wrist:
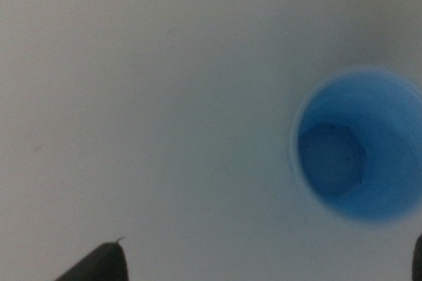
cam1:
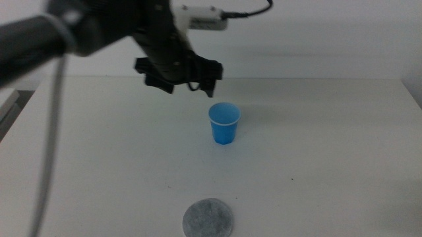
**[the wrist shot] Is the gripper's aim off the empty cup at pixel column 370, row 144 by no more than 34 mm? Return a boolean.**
False

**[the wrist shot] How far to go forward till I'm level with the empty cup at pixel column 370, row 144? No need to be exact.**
154 mm.

